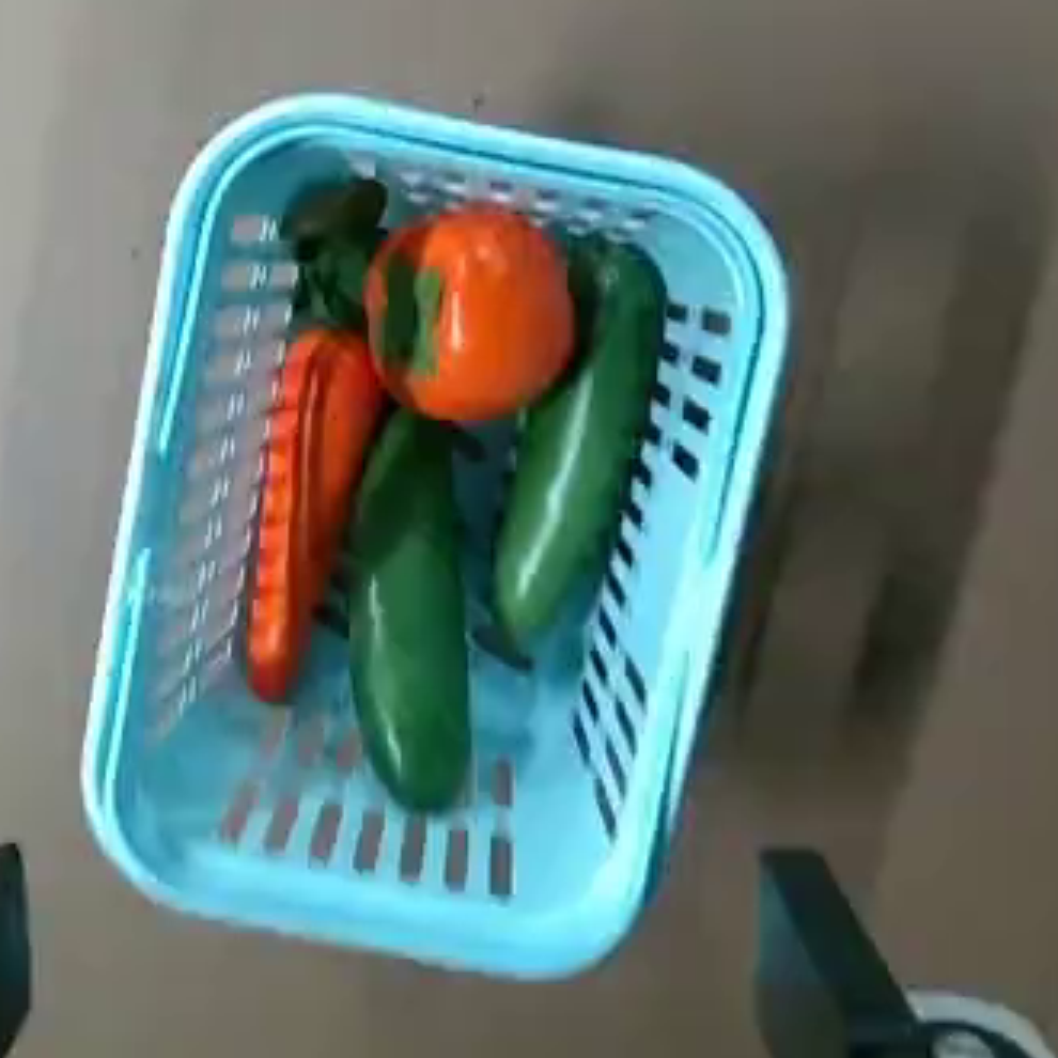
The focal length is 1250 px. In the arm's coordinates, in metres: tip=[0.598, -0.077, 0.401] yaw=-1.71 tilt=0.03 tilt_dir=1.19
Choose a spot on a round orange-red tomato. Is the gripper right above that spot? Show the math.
Round orange-red tomato: pixel (466, 315)
Going straight down, the gripper lands at: (475, 453)
Gap right in the picture ≈ -0.001 m
Gap up in the picture ≈ 0.062 m
Picture right, in the arm's axes = (cos(yaw), sin(yaw)) = (cos(-1.71), sin(-1.71)) = (-0.139, -0.990)
Picture up, in the arm's axes = (-sin(yaw), cos(yaw)) = (0.990, -0.139)
Move = gap right × picture right + gap up × picture up = -0.001 × (-0.139, -0.990) + 0.062 × (0.990, -0.139) = (0.062, -0.008) m
Target = tip + move = (0.598, -0.077) + (0.062, -0.008) = (0.660, -0.085) m
Distance to move = √(0.062² + (-0.008)²) = 0.063 m
Lined up (within 0.02 m)? 0.063 ≥ 0.02, so no
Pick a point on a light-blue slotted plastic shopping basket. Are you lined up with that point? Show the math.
Light-blue slotted plastic shopping basket: pixel (200, 338)
Going straight down, the gripper lands at: (475, 453)
Gap right in the picture ≈ -0.087 m
Gap up in the picture ≈ 0.057 m
Picture right, in the arm's axes = (cos(yaw), sin(yaw)) = (cos(-1.71), sin(-1.71)) = (-0.139, -0.990)
Picture up, in the arm's axes = (-sin(yaw), cos(yaw)) = (0.990, -0.139)
Move = gap right × picture right + gap up × picture up = -0.087 × (-0.139, -0.990) + 0.057 × (0.990, -0.139) = (0.069, 0.078) m
Target = tip + move = (0.598, -0.077) + (0.069, 0.078) = (0.667, 0.001) m
Distance to move = √(0.069² + 0.078²) = 0.104 m
Lined up (within 0.02 m)? 0.104 ≥ 0.02, so no
